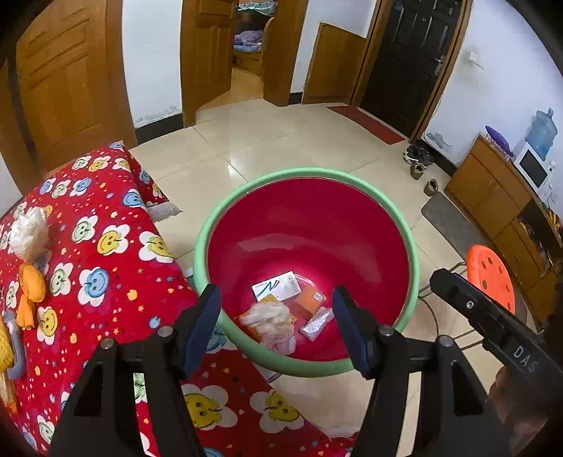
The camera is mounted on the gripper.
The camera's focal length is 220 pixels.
what depth is the spot at pixel [225, 94] at
(in cm)
Answer: 179.6
Give me the range from the camera to the spot at pixel [214, 312]. (in cm)
Answer: 10.1
Is the spot at pixel [230, 71] at a shallower depth than the spot at pixel [455, 199]?
Answer: nope
For this image, is the spot at pixel [102, 175] less than 10 centimeters away from the camera?
Answer: nope
Camera-to-spot at pixel [430, 206] range, in cm?
Answer: 116.8
How far is the spot at pixel [121, 142] from me, looking through this camera, in cm?
Answer: 112.0
Distance between the spot at pixel [230, 71] and the spot at pixel [225, 94] please
(in cm)
Answer: 28.2
